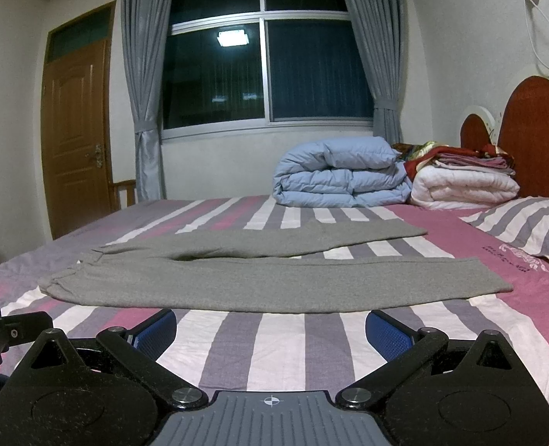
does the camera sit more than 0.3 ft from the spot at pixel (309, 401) no
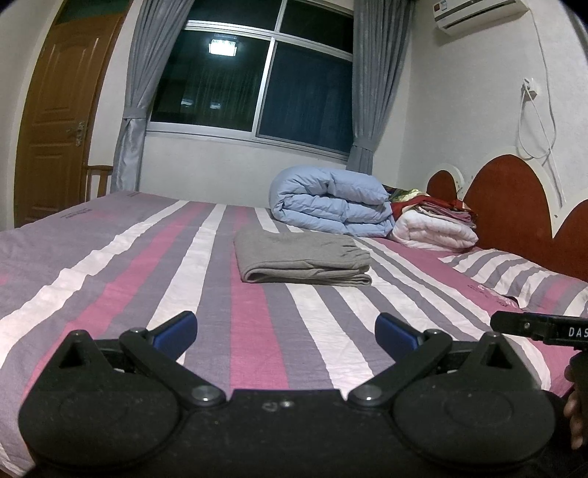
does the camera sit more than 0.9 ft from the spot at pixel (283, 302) yes
